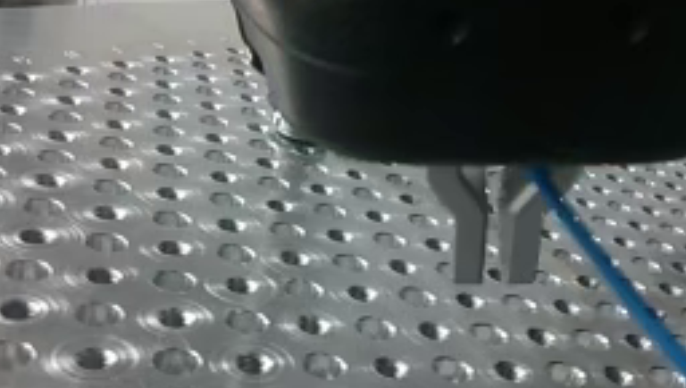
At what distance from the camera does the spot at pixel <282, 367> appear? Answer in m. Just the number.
0.161
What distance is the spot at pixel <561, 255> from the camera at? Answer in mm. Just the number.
239
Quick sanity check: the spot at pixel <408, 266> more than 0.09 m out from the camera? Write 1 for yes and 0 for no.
1
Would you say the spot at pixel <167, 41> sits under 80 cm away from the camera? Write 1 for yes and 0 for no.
1
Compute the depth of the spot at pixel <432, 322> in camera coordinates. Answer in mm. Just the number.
188
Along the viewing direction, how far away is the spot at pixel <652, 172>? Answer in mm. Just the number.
332
